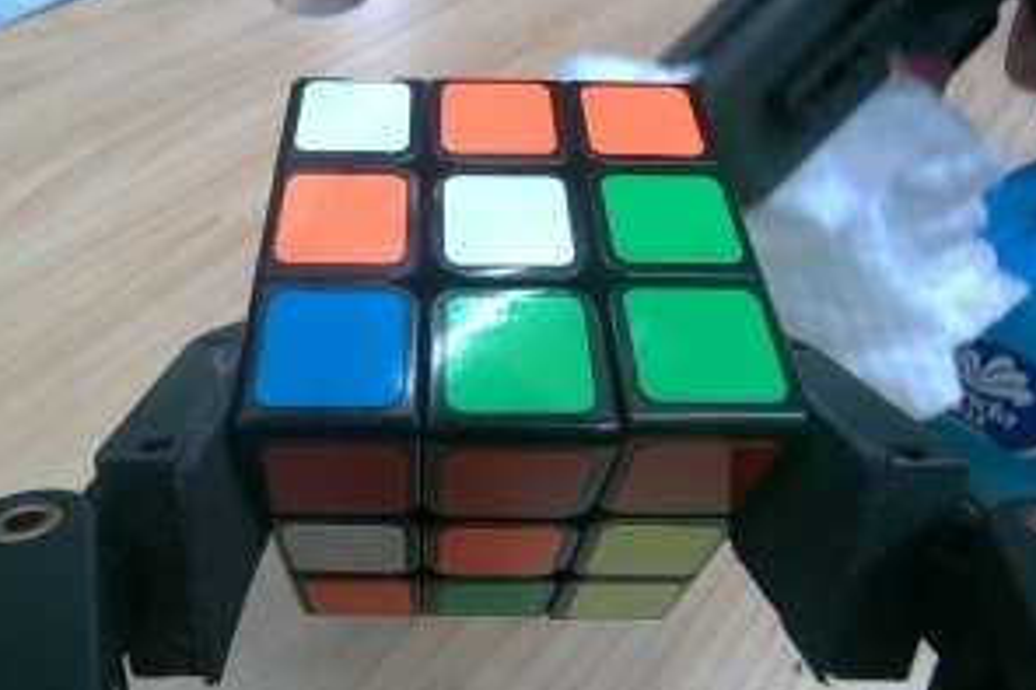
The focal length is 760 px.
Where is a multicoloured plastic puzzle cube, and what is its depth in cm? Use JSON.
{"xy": [519, 411], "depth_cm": 6.5}
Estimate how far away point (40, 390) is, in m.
0.228
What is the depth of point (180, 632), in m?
0.066
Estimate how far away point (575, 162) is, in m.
0.084
